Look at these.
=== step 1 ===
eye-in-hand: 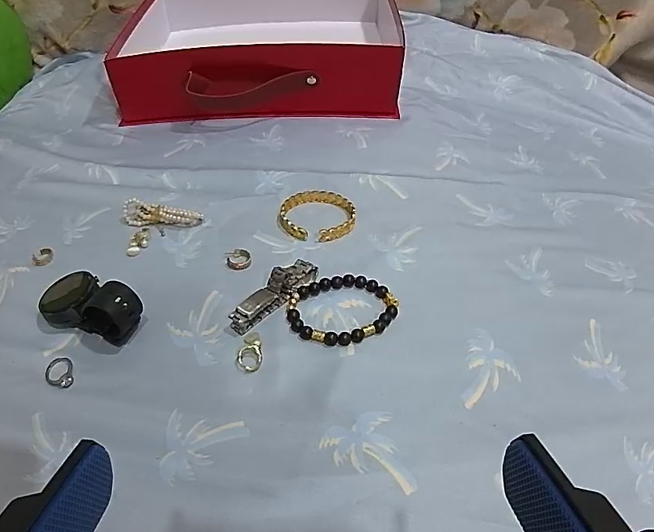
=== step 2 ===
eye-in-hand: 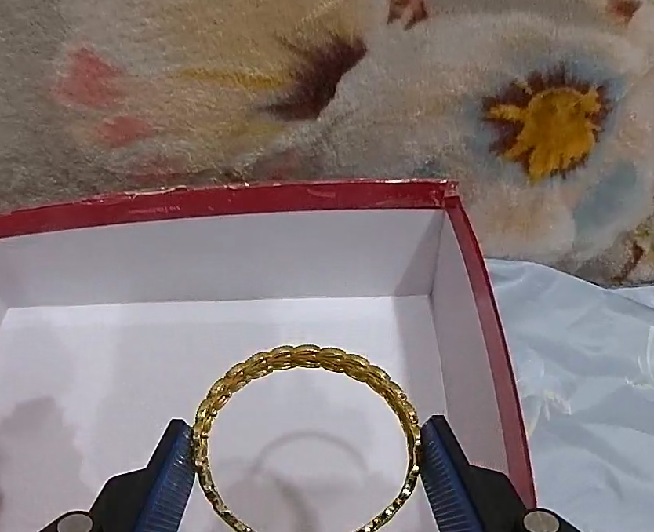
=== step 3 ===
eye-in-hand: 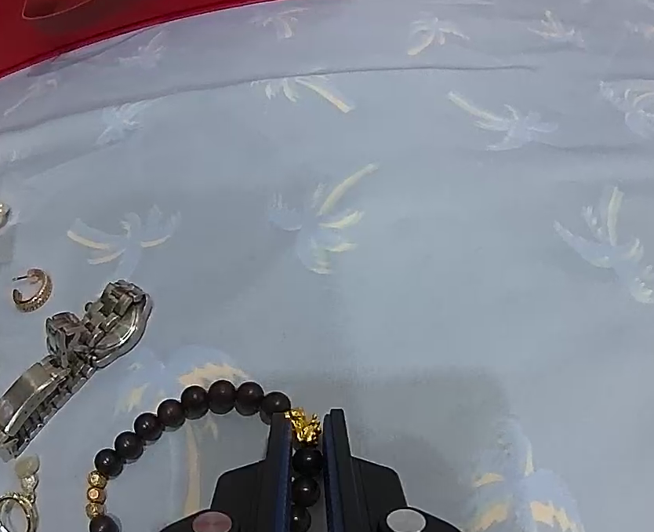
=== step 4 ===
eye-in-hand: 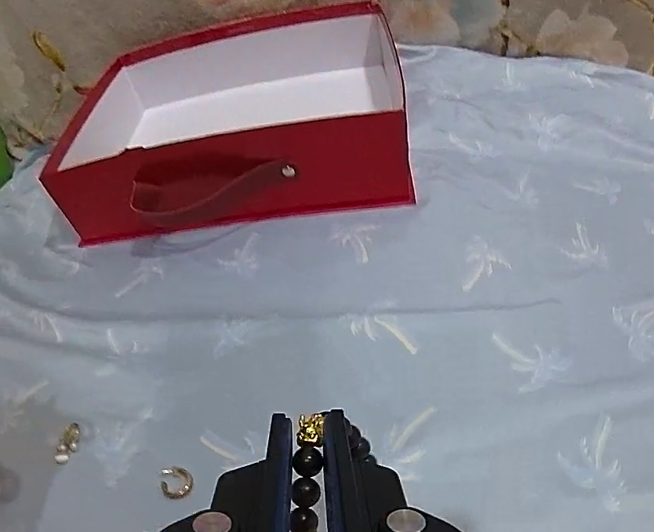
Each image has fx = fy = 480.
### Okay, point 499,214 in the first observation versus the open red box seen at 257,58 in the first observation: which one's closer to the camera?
point 499,214 in the first observation

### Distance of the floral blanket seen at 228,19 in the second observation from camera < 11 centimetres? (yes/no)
no

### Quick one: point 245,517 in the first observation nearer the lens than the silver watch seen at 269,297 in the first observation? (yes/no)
yes

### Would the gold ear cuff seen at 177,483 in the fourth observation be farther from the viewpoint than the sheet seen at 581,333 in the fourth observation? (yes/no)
no

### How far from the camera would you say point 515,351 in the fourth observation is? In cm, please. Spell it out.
twenty-seven centimetres

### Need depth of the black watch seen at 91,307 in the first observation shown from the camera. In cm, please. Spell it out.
twenty-seven centimetres

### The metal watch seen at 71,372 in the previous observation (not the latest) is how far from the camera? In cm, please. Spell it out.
fourteen centimetres

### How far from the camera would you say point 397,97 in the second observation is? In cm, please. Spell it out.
twenty-three centimetres

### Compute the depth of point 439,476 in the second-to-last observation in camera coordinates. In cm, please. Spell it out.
eleven centimetres

